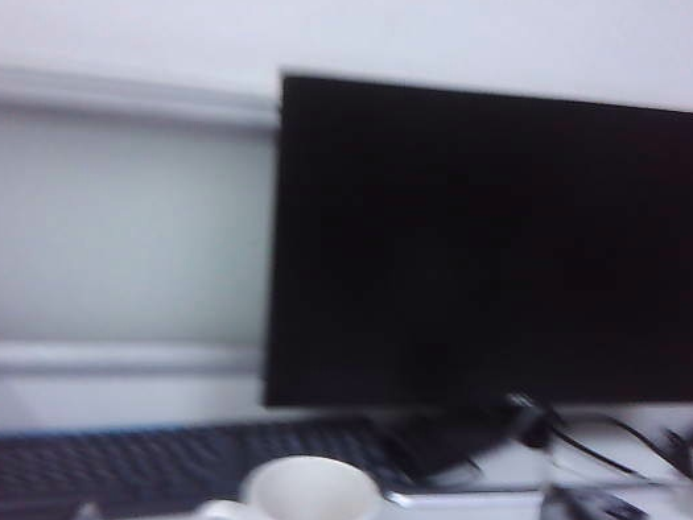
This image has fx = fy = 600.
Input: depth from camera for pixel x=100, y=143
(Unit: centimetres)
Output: 59.1 cm
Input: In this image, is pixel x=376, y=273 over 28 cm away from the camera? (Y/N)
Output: Y
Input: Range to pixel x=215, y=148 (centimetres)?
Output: 61.3 cm
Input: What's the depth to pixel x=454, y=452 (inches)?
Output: 25.2 in
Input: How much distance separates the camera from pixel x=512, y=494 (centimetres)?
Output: 60.3 cm
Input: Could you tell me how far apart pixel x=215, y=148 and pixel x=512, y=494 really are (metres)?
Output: 0.463 m
